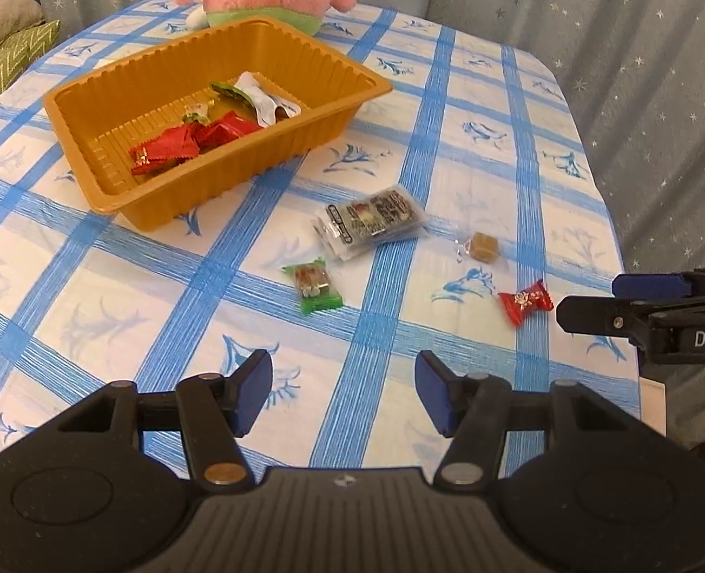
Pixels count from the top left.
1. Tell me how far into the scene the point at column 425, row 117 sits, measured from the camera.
16.4 in.
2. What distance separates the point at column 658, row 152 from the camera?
28.5 in.
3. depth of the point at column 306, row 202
12.7 in.
